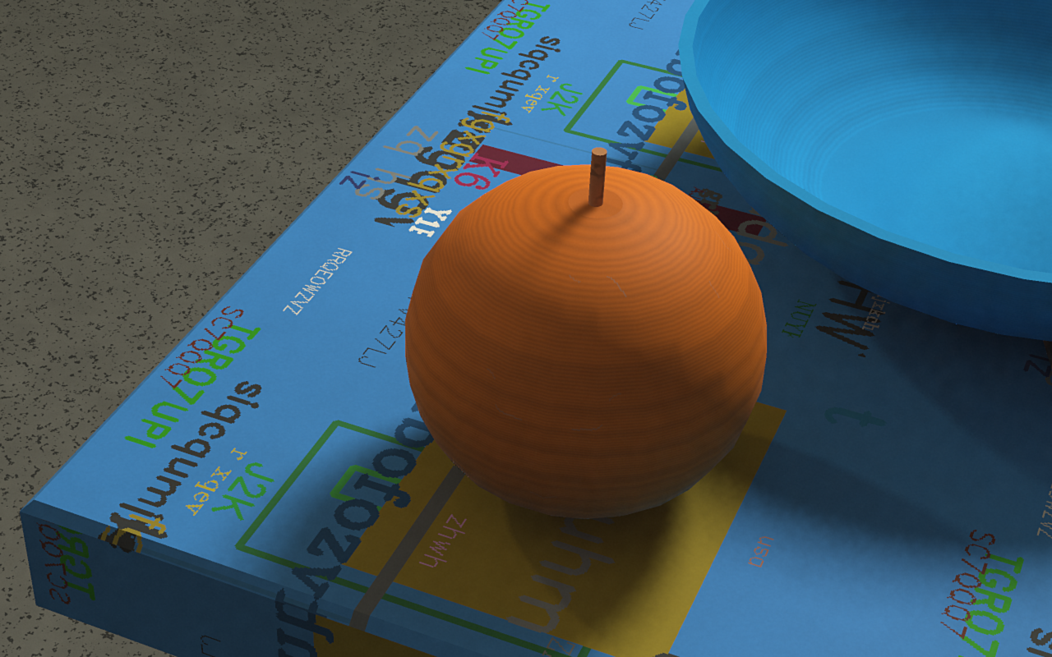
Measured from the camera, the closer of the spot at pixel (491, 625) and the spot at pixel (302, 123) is the spot at pixel (491, 625).
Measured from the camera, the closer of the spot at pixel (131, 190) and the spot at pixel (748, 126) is the spot at pixel (748, 126).
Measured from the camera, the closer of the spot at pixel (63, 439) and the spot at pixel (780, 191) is the spot at pixel (780, 191).
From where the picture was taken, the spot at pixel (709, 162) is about seventeen inches away.
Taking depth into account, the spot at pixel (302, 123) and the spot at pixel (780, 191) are fifty-eight inches apart.
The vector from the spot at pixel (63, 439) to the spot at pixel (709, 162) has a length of forty-two inches.
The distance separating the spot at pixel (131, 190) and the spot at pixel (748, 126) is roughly fifty-three inches.
